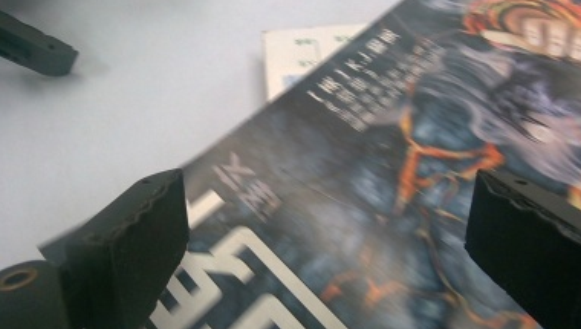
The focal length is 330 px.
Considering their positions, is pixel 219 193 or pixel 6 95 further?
pixel 6 95

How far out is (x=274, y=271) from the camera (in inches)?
4.23

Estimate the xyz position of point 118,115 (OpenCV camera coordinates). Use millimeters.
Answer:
(-89, -25, 173)

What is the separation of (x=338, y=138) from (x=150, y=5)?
6.56 inches

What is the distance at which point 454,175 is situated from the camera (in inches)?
4.79

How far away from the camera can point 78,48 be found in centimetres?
19.9

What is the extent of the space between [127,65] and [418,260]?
0.594 feet

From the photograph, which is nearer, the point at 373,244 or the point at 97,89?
the point at 373,244

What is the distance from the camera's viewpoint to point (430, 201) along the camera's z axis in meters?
0.12

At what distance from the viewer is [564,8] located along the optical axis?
16.2 cm

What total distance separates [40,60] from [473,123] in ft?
0.69

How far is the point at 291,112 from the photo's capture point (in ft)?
0.45

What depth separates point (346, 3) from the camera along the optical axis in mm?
209

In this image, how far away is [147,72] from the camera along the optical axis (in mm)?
187

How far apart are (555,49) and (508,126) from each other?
0.05m

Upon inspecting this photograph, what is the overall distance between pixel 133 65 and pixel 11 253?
0.360 feet

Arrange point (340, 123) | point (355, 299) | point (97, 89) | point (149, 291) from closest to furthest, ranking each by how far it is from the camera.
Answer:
point (149, 291) < point (355, 299) < point (340, 123) < point (97, 89)

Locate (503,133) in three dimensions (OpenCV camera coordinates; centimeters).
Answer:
(8.5, -1.2, 12.9)

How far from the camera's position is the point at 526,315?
98 millimetres

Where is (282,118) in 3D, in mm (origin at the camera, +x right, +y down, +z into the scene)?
(-3, -19, 137)

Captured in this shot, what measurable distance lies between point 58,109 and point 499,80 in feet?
0.71

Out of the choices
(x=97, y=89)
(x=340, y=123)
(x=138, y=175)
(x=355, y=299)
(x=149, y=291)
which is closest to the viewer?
(x=149, y=291)
